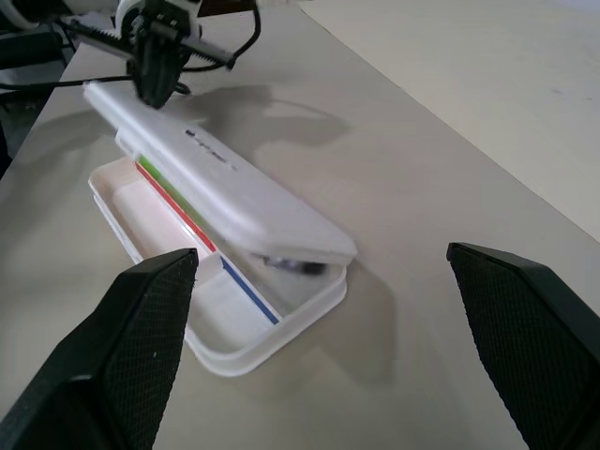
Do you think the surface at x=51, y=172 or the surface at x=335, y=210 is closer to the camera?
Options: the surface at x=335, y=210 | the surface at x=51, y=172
the surface at x=335, y=210
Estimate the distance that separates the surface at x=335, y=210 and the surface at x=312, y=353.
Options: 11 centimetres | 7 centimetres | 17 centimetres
11 centimetres
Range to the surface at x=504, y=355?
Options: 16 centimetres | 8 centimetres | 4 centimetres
8 centimetres
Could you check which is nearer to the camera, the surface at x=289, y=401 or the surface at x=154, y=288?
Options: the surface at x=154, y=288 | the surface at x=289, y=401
the surface at x=154, y=288
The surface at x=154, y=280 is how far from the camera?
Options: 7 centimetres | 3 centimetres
7 centimetres
